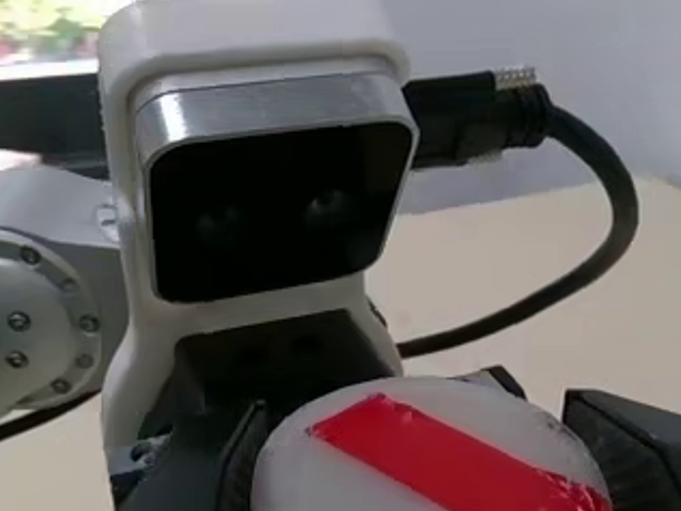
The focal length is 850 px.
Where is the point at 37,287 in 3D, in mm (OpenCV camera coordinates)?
(-84, 9, 236)

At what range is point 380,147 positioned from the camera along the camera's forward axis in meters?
0.13

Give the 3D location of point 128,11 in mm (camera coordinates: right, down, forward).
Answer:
(-32, -36, 132)

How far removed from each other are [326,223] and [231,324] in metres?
0.03

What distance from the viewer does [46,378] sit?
9.73 inches

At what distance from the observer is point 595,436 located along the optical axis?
87 mm

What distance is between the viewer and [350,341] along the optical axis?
0.16 metres

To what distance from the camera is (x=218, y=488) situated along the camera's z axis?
0.241 feet

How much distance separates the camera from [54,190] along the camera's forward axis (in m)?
0.26

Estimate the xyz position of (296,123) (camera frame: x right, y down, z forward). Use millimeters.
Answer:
(-6, -18, 124)

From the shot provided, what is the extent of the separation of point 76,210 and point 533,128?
143mm

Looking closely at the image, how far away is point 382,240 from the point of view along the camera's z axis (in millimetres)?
153

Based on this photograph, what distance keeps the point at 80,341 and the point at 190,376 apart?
10.1 centimetres

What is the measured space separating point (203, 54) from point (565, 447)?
7.6 cm

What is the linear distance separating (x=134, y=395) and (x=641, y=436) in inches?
4.44

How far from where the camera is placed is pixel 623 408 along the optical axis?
0.09 meters

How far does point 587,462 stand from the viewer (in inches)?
3.32
